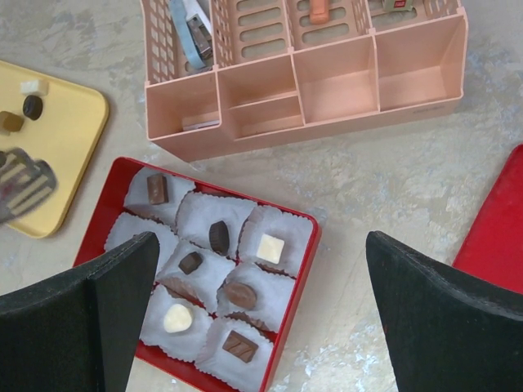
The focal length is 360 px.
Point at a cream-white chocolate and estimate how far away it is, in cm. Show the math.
Location: (177, 322)
Edges: (163, 318), (192, 318)
Span in the image = 192 - 163 = 29 px
Physical span: about 3.5 cm
Distance from the camera = focal length * physical span / span in the image = 360 * 3.5 / 29 = 43.4 cm
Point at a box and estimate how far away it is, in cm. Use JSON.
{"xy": [127, 167], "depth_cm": 42.7}
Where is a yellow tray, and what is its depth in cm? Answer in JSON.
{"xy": [57, 138], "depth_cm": 50.8}
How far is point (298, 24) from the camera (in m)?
0.45
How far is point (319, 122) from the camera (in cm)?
38.4
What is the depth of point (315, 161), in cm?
42.1
